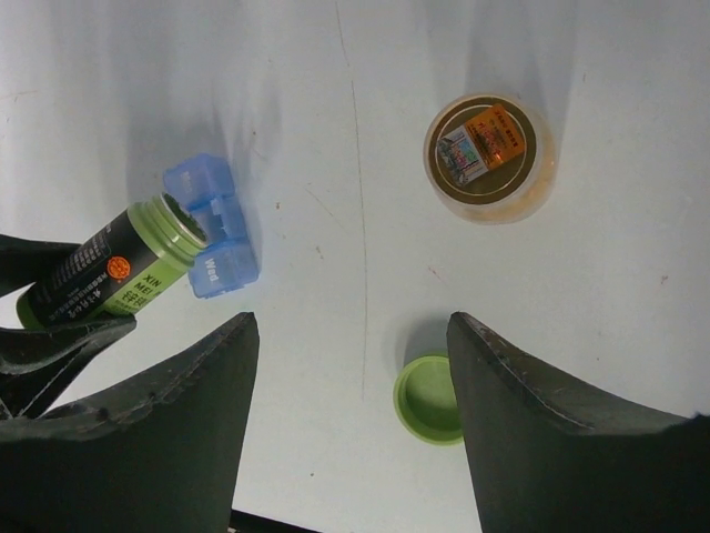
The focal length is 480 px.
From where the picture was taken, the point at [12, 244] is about 241 millimeters away.
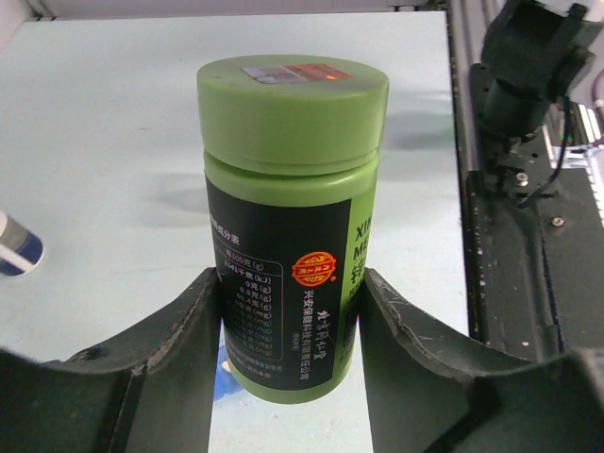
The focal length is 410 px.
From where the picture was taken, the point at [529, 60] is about 352 millimeters away.
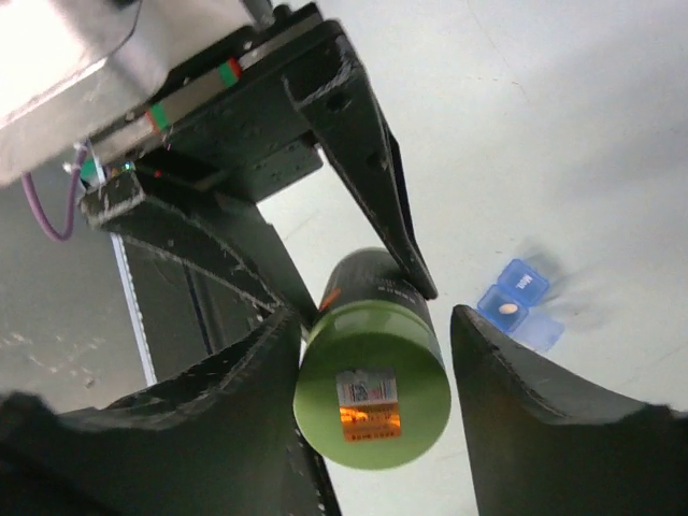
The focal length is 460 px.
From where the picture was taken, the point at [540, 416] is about 66 millimeters away.
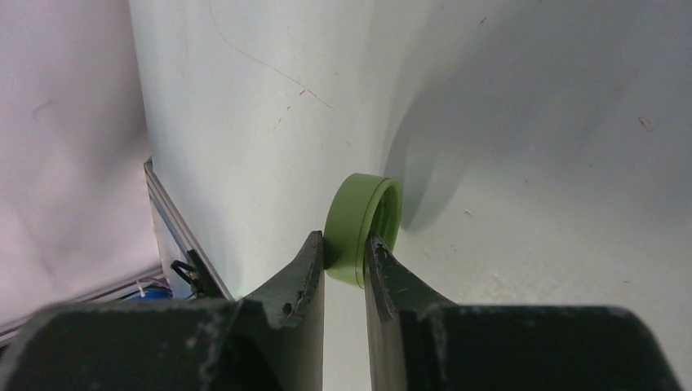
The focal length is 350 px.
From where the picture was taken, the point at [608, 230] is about 108 millimeters away.
